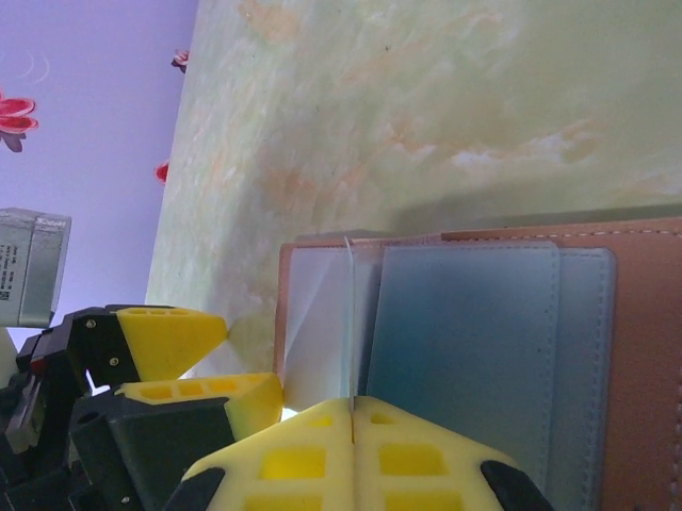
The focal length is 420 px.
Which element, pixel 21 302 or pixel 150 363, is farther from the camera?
pixel 150 363

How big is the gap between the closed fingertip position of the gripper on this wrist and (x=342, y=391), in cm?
5.5

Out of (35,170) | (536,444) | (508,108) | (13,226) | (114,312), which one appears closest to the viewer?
(536,444)

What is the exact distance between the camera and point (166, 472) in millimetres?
136

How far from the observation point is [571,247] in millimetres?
88

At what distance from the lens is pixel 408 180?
139 mm

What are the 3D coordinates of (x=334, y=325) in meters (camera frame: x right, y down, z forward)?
(-0.004, 0.026, 0.156)

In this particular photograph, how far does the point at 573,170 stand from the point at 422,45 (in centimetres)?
7.9

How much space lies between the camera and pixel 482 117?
0.383 ft

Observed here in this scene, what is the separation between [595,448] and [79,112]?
0.690m

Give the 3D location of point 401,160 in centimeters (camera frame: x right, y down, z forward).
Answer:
(2.0, -3.3, 14.4)

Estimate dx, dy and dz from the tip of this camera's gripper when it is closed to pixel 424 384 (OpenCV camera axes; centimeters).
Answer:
(2.1, -0.1, 2.2)

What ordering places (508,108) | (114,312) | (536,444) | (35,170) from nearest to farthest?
(536,444)
(508,108)
(114,312)
(35,170)

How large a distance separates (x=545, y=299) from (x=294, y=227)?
0.138m

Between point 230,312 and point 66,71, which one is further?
point 66,71

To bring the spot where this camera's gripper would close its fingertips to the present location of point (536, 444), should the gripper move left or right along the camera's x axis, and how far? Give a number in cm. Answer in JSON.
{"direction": "right", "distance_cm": 3.9}

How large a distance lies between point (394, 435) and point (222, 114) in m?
0.348

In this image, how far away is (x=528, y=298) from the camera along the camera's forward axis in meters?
0.093

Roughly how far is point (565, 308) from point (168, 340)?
0.744 ft

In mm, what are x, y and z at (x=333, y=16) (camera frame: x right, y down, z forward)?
(-6, -120, 206)

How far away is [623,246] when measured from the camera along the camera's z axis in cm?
8.0

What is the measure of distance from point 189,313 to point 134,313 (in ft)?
0.101

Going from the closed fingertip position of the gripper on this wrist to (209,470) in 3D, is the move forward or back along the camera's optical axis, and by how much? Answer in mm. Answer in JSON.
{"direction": "back", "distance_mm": 29}

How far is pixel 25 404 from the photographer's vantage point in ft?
0.508

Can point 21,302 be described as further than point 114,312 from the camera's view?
No

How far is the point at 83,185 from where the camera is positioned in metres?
0.582

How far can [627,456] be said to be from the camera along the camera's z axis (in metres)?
0.075
